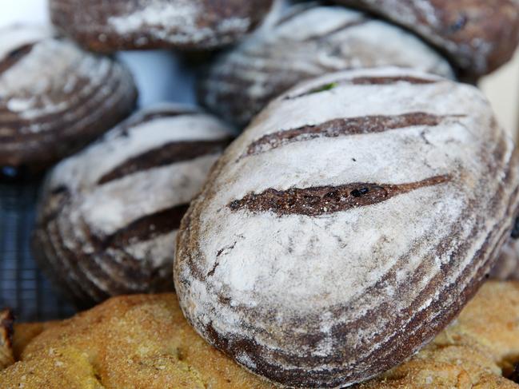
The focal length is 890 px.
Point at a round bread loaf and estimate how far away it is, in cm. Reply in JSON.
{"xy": [125, 204], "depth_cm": 73.5}
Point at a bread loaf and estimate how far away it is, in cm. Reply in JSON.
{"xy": [306, 57], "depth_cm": 80.9}
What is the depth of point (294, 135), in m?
0.644
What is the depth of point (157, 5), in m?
0.758
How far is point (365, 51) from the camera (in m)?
0.800
